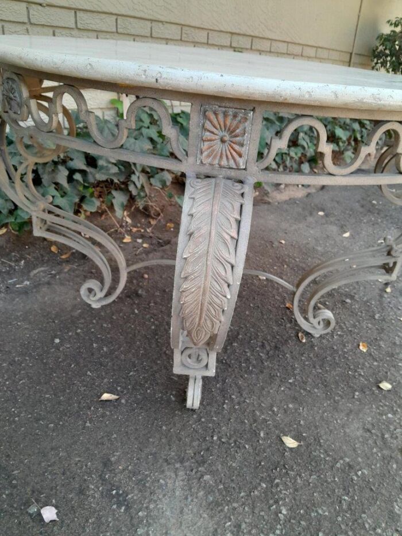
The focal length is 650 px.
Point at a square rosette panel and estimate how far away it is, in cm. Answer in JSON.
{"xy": [224, 137], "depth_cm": 105.7}
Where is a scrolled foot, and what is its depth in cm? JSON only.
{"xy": [194, 392], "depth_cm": 132.7}
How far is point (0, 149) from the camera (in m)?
1.418
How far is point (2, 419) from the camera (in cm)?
127.8
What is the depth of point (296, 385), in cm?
145.6
